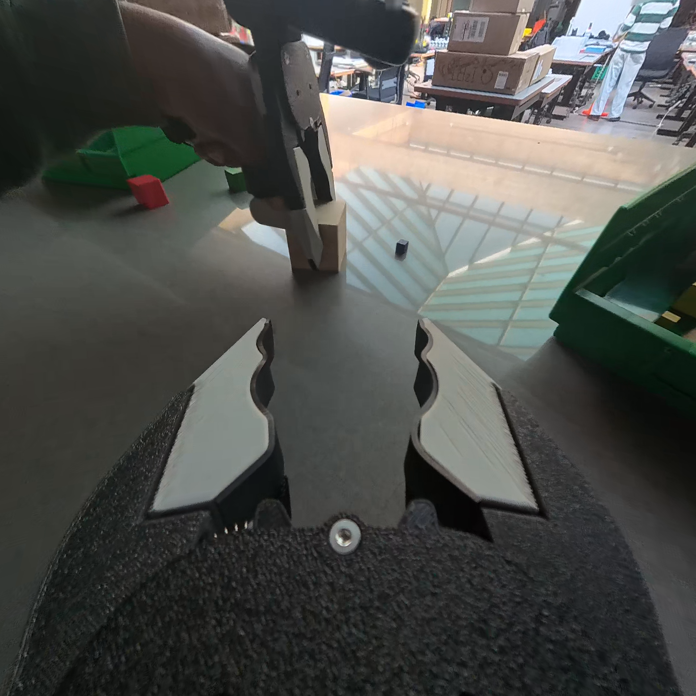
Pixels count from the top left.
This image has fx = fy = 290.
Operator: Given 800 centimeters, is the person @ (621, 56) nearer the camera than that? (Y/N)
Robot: Y
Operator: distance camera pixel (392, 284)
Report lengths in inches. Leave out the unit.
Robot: 11.4
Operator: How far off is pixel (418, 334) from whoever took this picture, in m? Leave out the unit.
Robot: 0.129
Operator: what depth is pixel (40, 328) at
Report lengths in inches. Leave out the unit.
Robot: 9.7
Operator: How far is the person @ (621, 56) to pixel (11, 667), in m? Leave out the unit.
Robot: 6.803
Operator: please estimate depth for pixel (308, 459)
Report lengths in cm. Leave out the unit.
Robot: 17.6
